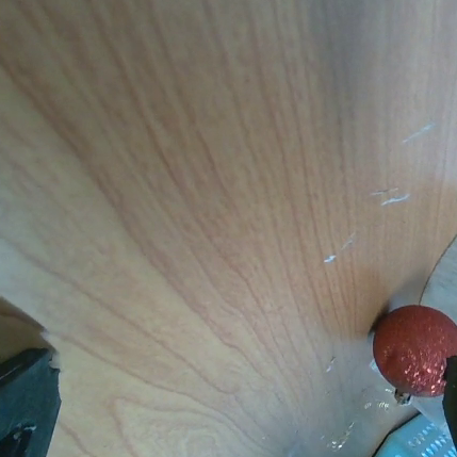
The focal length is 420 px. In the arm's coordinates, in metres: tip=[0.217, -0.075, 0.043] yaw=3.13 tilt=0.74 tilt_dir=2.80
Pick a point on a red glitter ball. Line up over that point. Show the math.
Red glitter ball: pixel (414, 338)
Going straight down, the gripper lands at: (172, 293)
Error right in the image ≈ 0.119 m
Error up in the image ≈ -0.096 m
Image right, in the arm's axes = (cos(yaw), sin(yaw)) = (cos(3.13), sin(3.13)) = (-1.000, 0.012)
Image up, in the arm's axes = (-sin(yaw), cos(yaw)) = (-0.012, -1.000)
Move = error right × image right + error up × image up = 0.119 × (-1.000, 0.012) + (-0.096) × (-0.012, -1.000) = (-0.118, 0.097) m
Goal = tip + move = (0.217, -0.075) + (-0.118, 0.097) = (0.099, 0.022) m
Distance to move = √((-0.118)² + 0.097²) = 0.153 m
Lined up before moving (within 0.02 m)? 0.153 ≥ 0.02, so no
